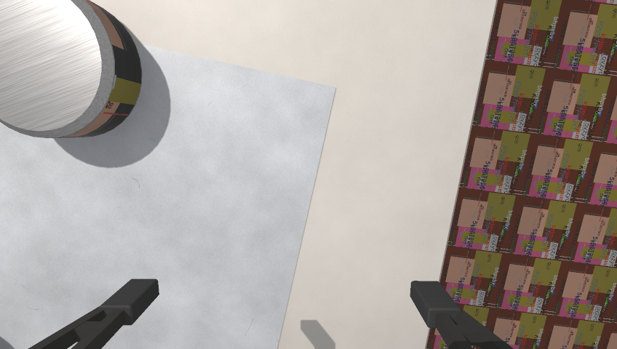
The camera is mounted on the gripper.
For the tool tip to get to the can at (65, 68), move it 122mm left, 91mm up and 62mm forward.
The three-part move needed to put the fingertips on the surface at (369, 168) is 50mm right, 32mm up and 94mm forward.
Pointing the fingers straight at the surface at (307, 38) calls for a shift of 8mm right and 115mm up.
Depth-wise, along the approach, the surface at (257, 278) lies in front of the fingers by 93mm.
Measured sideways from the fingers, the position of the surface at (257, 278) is 28mm left.
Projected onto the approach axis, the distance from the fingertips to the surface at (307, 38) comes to 97mm.
